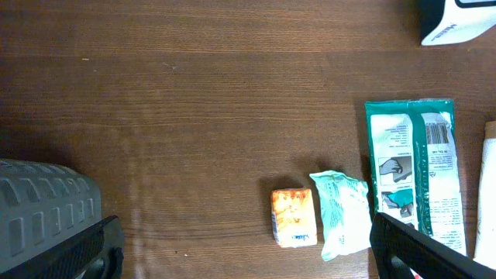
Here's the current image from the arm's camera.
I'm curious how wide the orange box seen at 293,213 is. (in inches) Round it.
2
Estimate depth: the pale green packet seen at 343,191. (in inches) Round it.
13
